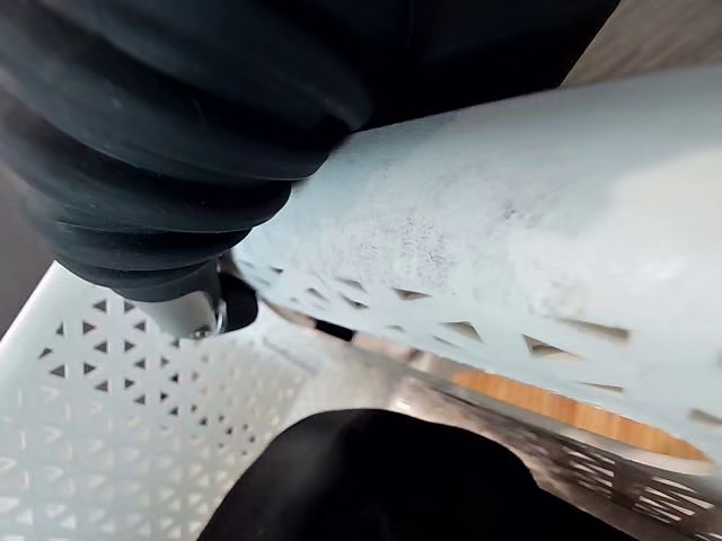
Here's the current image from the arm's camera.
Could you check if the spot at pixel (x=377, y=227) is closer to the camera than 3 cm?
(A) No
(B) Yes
A
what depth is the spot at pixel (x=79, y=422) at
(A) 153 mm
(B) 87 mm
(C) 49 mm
A
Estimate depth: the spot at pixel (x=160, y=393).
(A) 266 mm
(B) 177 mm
B
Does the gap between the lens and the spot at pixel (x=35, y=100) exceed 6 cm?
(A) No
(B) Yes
A
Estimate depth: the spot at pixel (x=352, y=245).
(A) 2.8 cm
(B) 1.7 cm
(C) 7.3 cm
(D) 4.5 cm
C
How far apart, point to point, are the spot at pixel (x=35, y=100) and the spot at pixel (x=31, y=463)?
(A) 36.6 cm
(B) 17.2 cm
B
